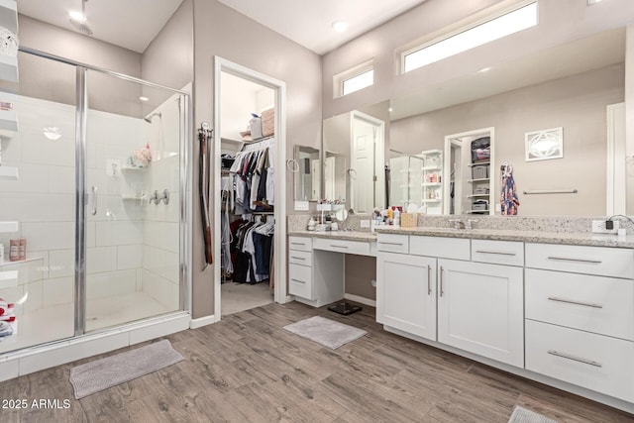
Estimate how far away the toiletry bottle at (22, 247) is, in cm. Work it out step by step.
Endpoints: (21, 237), (21, 260)
Real size: about 18.6 cm
Size in pixels = 260 - 237 = 23 px
Focal length: about 300 px
Distance from the camera = focal length * real size / size in pixels = 300 * 18.6 / 23 = 242.6 cm
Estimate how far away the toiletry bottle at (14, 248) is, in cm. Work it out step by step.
Endpoints: (14, 239), (13, 261)
Real size: about 17.9 cm
Size in pixels = sqrt((14 - 13)^2 + (261 - 239)^2) = 22 px
Distance from the camera = focal length * real size / size in pixels = 300 * 17.9 / 22 = 244.1 cm
